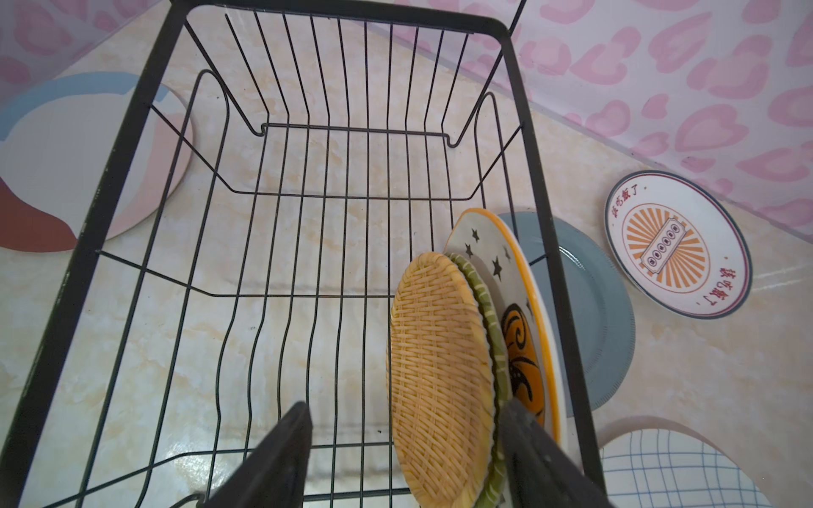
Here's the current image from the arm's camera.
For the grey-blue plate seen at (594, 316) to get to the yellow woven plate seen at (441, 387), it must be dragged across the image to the left.
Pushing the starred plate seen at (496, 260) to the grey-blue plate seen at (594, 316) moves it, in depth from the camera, farther
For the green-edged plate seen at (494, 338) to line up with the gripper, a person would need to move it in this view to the left.
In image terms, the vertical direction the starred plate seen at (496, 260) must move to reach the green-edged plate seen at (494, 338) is down.
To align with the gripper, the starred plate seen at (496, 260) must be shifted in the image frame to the left.
